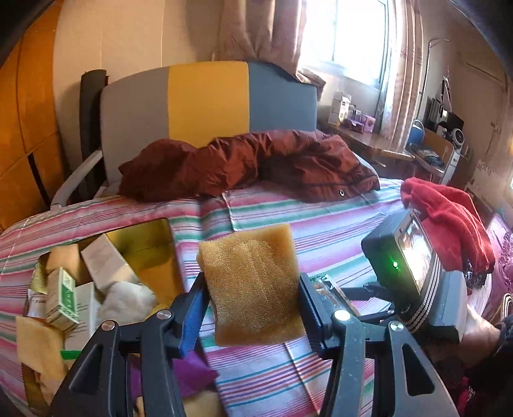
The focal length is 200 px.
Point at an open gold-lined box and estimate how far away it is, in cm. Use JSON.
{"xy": [150, 237], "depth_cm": 26.7}
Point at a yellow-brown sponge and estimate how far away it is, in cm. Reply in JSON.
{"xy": [253, 285], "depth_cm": 10.4}
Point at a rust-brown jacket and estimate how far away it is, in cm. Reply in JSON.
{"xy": [250, 163], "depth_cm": 38.9}
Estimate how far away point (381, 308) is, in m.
0.220
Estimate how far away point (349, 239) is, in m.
0.329
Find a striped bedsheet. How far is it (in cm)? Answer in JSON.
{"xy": [320, 231], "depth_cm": 33.9}
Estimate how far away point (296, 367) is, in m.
0.164
